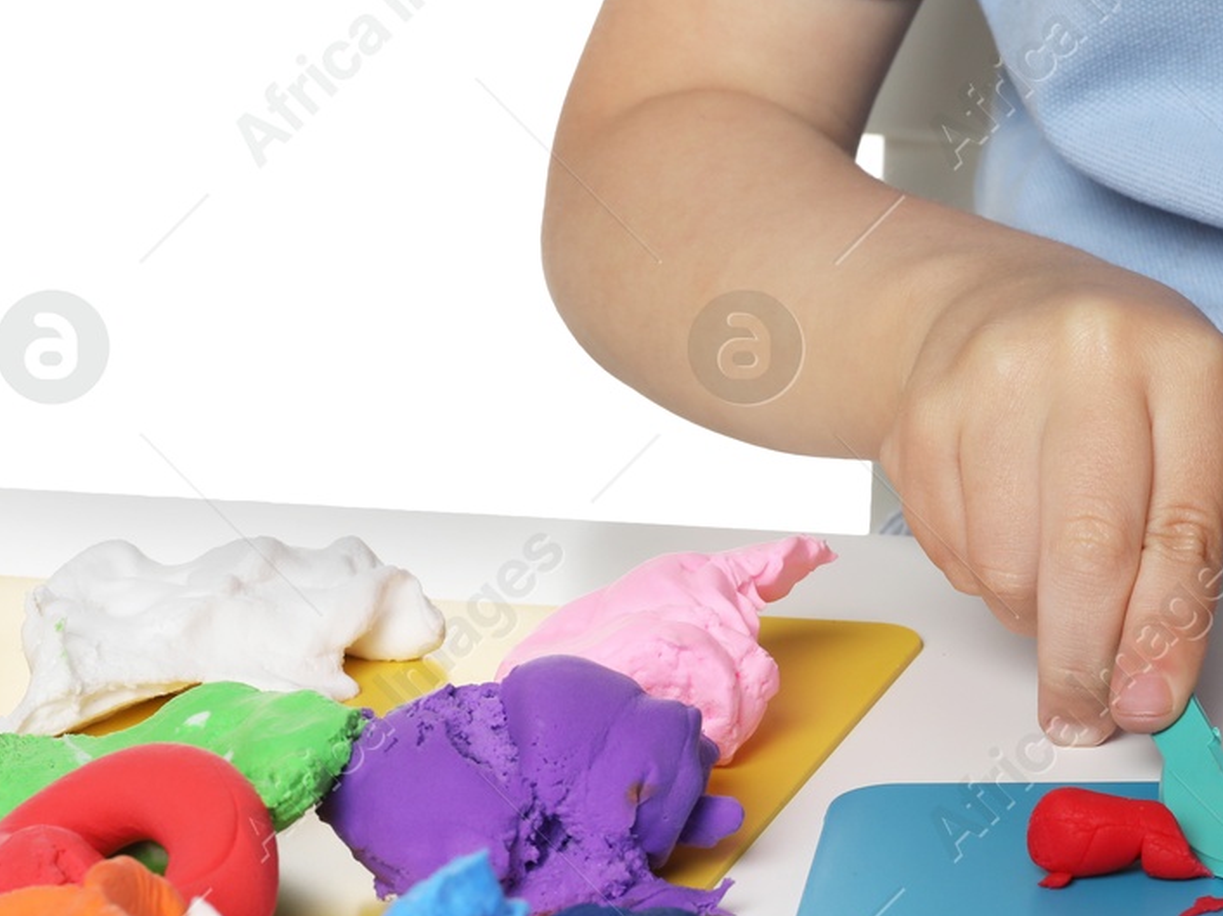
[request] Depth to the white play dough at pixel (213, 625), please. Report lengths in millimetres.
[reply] Approximately 535 millimetres.
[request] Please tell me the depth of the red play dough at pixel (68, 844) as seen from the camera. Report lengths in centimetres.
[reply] It's roughly 43.9 centimetres from the lens.
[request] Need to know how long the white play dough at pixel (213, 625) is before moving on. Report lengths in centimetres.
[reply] It measures roughly 5.7 centimetres.
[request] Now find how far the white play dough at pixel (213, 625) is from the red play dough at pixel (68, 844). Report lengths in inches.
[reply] About 4.0 inches apart.
